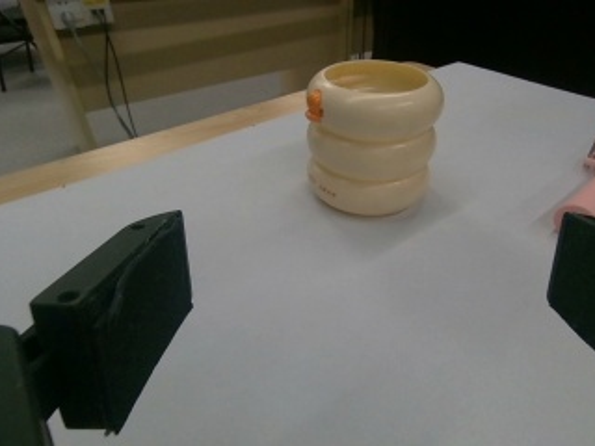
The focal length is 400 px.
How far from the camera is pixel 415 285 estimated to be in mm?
259

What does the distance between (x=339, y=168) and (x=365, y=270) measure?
0.260ft

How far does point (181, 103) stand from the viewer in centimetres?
170.7

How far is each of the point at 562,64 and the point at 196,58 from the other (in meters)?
1.213

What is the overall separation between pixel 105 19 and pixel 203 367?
1.430 m

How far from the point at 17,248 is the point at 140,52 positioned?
51.51 inches

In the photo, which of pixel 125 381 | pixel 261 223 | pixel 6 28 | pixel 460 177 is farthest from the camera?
pixel 6 28

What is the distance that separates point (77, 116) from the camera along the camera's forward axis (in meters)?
1.448

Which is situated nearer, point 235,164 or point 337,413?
point 337,413

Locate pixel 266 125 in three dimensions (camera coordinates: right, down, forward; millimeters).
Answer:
(-34, -112, 468)

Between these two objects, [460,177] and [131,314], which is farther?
[460,177]

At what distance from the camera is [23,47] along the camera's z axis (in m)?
3.178

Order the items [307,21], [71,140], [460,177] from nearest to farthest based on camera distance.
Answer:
1. [460,177]
2. [307,21]
3. [71,140]

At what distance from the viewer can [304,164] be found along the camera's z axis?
389 mm

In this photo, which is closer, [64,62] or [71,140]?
[64,62]

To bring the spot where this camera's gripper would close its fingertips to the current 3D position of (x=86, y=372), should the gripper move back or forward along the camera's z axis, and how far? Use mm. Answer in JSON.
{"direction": "back", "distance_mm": 45}

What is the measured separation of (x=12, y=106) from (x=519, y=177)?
2.867 m

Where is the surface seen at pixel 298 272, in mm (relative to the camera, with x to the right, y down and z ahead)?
(1, 33, 273)

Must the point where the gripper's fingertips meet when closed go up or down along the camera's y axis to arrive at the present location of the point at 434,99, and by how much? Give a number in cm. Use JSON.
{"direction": "up", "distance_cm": 9.3}

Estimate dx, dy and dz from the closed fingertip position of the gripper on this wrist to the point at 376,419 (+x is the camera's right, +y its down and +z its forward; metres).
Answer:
(0.020, 0.088, 0.080)

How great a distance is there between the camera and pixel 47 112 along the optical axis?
236.2cm

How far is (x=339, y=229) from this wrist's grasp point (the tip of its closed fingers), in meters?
0.197

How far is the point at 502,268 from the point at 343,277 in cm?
11.1

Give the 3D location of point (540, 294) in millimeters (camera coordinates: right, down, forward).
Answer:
(156, 46, 248)

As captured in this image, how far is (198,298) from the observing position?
259mm

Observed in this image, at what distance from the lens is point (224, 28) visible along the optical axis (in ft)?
5.067

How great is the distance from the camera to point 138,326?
0.253ft
